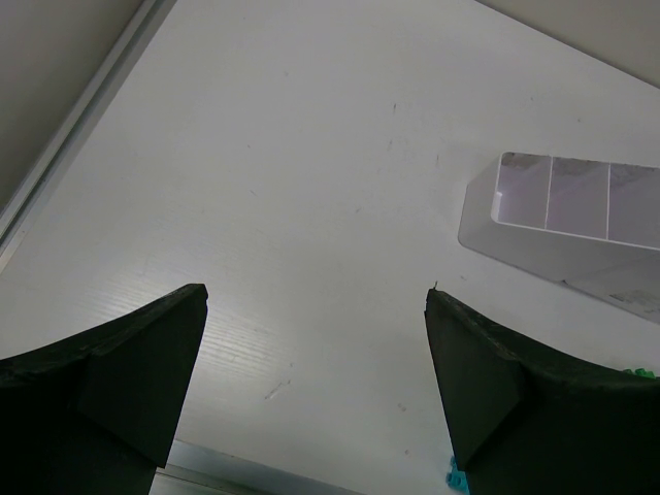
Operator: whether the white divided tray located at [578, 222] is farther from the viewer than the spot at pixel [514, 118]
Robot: no
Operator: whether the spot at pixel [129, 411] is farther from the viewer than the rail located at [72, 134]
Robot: no
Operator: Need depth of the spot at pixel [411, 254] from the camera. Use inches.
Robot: 17.9 inches
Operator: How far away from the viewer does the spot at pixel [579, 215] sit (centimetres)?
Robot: 42.8 centimetres
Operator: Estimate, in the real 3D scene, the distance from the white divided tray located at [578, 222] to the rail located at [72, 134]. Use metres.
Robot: 0.535 metres
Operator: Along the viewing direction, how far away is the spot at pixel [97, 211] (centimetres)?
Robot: 38.9 centimetres
